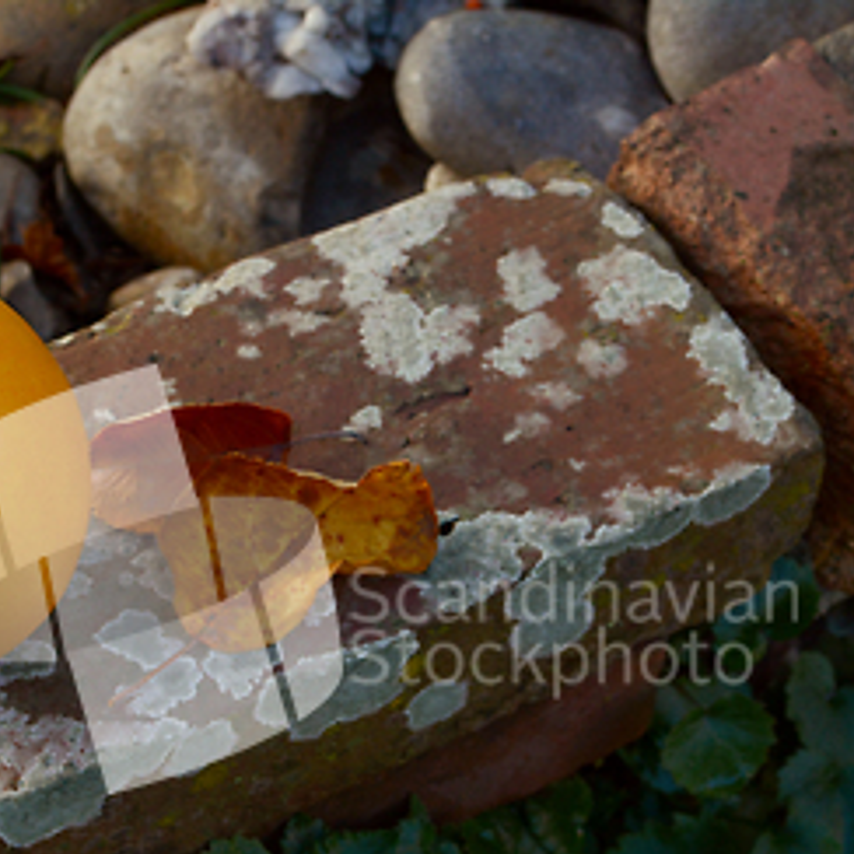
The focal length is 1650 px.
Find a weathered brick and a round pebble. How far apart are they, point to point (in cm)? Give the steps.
Weathered brick: pixel (533, 558), depth ≈ 31.1 cm
Round pebble: pixel (187, 152), depth ≈ 45.8 cm
Difference in the image plane ≈ 14.0 cm
Depth difference = 45.8 − 31.1 = 14.7 cm
Straight-line distance = √(difference in the image plane² + depth difference²) = √(14.0² + 14.7²) = 20.3 cm
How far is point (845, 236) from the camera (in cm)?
34.9
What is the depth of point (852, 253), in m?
0.347
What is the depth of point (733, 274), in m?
0.349
